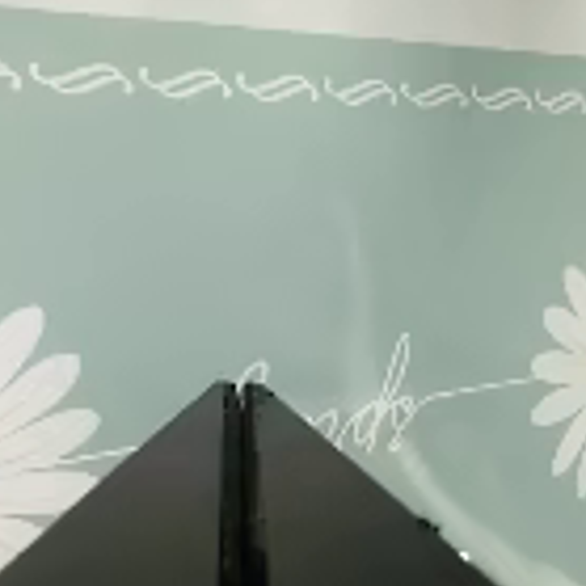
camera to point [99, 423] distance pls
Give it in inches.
12.2
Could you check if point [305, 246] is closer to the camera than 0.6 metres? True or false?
true
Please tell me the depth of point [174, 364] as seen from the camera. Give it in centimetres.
32.2
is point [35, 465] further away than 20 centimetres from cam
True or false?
true
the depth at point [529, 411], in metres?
0.424
